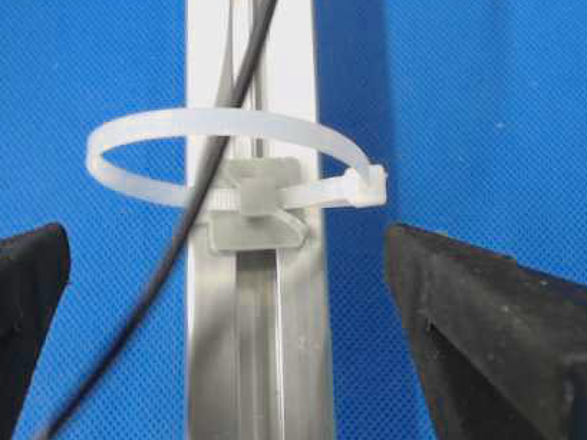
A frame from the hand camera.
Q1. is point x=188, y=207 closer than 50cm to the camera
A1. yes

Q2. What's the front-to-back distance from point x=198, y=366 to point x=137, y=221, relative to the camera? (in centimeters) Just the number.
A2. 3

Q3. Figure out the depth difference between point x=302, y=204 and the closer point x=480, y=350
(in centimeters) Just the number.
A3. 8

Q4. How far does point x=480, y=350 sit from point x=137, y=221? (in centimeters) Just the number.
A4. 13

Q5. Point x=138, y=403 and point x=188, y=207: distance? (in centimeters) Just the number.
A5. 5

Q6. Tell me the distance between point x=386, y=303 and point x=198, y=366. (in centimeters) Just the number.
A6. 5

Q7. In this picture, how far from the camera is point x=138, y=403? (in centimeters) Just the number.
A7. 21

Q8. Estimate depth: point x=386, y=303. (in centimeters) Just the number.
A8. 22

